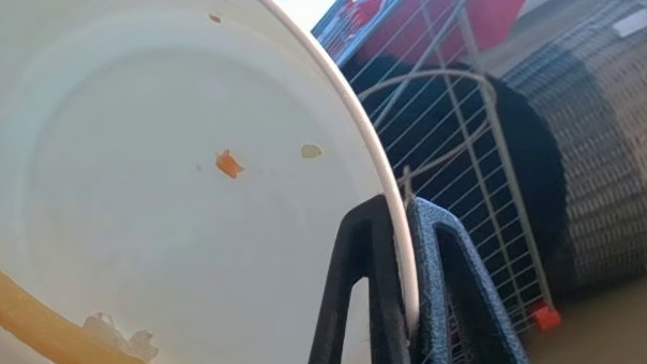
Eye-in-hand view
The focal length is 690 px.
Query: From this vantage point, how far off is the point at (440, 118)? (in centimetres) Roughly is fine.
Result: 87 cm
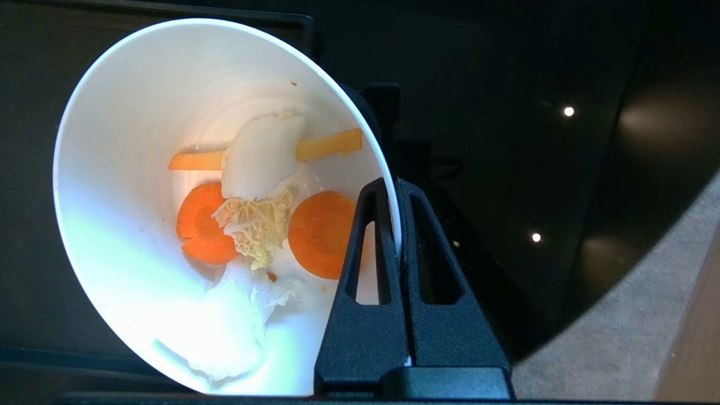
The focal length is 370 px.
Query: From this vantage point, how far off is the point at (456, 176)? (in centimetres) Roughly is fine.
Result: 23 cm
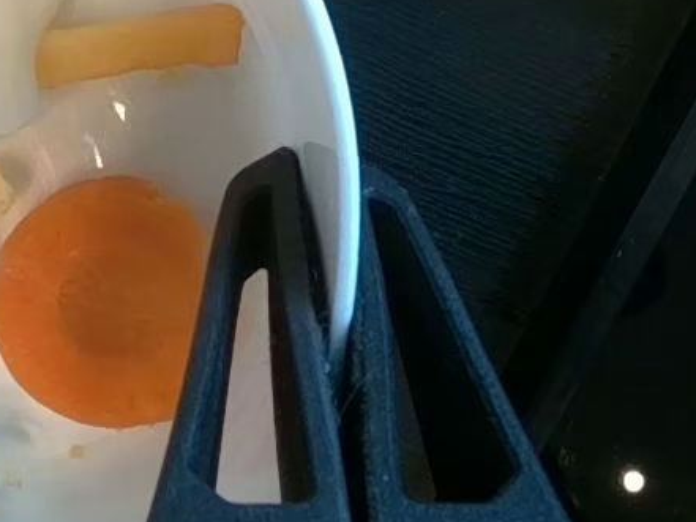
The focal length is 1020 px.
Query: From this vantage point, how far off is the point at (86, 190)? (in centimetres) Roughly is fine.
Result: 15 cm
